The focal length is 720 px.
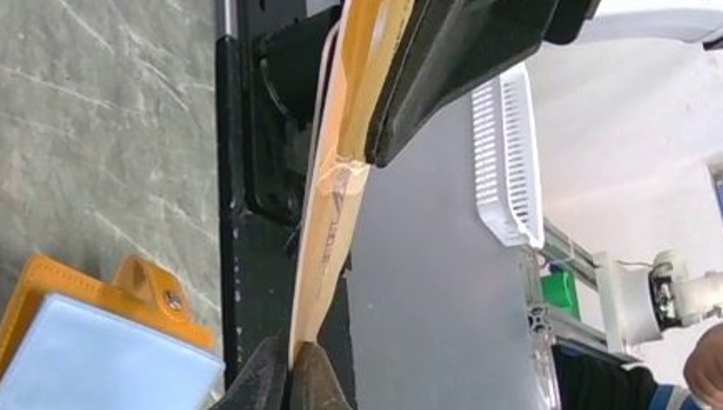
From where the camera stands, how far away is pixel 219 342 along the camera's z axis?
0.39m

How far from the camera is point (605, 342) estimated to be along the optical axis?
1.05 m

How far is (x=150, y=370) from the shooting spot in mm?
298

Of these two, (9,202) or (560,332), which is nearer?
(9,202)

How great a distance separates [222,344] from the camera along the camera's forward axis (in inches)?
15.84

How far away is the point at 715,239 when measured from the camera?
2.31 metres

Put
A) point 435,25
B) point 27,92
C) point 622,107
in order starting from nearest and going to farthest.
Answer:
point 435,25, point 27,92, point 622,107

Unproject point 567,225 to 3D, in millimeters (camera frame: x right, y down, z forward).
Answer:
(705, 76, 2520)

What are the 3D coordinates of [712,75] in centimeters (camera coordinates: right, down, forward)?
(84.5, -30.8, 181.1)

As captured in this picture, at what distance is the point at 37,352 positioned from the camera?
26.1 centimetres

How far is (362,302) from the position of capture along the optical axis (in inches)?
20.71

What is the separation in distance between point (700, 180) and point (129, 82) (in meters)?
2.31

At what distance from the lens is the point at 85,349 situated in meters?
0.28

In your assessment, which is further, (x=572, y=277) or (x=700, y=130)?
(x=700, y=130)

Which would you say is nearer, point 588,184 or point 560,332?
point 560,332

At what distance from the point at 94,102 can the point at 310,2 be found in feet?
0.84

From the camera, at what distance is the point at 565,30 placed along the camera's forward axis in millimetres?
210

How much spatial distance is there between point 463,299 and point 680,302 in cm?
51.4

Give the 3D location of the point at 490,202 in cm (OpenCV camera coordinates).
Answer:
(13.7, -0.1, 78.3)

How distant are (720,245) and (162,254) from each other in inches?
90.11

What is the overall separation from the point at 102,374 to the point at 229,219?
16.0 cm

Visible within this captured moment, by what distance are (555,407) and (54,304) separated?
0.71m

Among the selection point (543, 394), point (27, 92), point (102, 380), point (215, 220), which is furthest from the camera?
point (543, 394)
